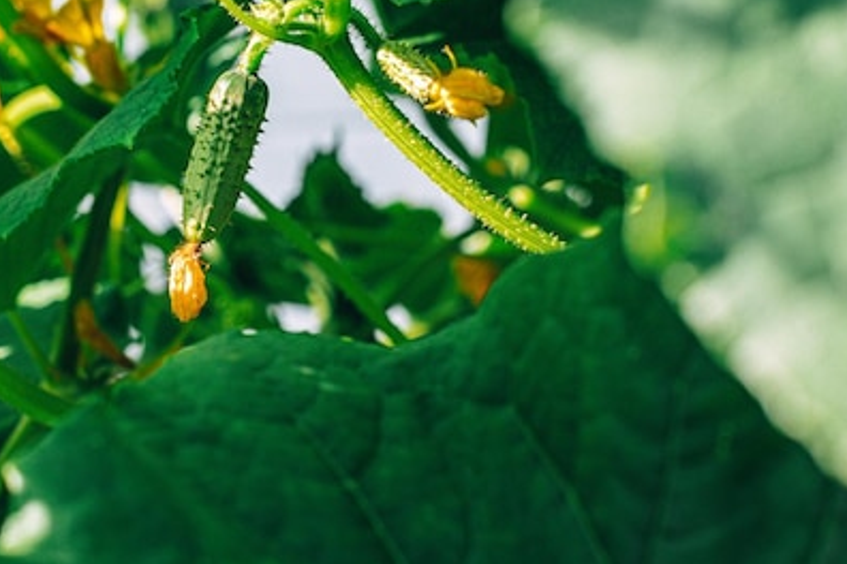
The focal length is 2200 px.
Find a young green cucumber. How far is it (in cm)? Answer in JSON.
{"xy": [221, 152], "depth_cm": 50.7}
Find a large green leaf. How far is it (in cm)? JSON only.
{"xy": [39, 201], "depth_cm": 51.3}
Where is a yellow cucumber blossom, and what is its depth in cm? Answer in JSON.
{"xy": [69, 28], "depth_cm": 61.4}
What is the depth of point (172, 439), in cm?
44.8
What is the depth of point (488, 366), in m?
0.461
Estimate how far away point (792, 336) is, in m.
0.343
